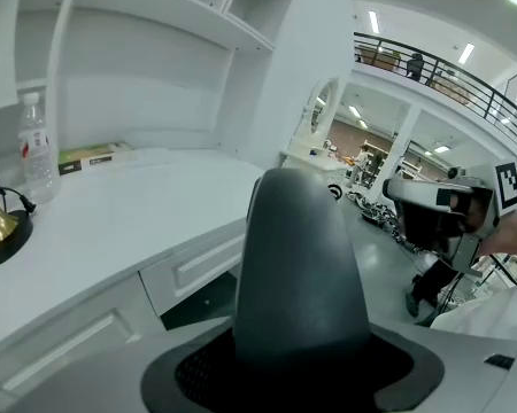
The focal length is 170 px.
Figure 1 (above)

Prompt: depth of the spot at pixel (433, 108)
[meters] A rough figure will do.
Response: The depth is 2.3 meters.

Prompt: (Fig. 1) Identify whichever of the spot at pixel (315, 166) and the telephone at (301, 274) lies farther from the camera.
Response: Looks like the spot at pixel (315, 166).

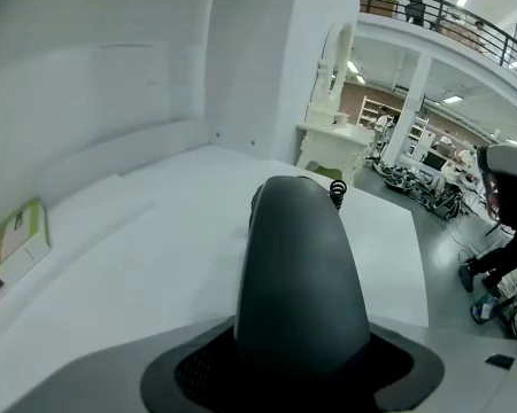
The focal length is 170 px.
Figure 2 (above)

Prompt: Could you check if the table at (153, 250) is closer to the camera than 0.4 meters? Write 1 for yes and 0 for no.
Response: 1

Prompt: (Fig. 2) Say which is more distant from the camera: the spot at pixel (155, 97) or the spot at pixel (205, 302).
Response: The spot at pixel (155, 97).

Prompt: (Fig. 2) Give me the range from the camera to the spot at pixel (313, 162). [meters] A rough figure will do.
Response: Approximately 1.2 meters.

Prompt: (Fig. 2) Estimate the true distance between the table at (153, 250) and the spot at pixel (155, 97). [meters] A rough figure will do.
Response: About 0.4 meters, straight-line.

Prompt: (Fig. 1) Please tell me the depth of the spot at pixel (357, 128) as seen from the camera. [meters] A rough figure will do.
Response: Depth: 4.6 meters.

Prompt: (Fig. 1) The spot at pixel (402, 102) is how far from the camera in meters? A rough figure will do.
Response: It's 2.9 meters away.

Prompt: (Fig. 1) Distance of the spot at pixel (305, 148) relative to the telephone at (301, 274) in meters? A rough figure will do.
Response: Approximately 1.6 meters.

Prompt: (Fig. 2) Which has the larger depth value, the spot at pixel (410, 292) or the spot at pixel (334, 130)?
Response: The spot at pixel (334, 130) is the farther one.

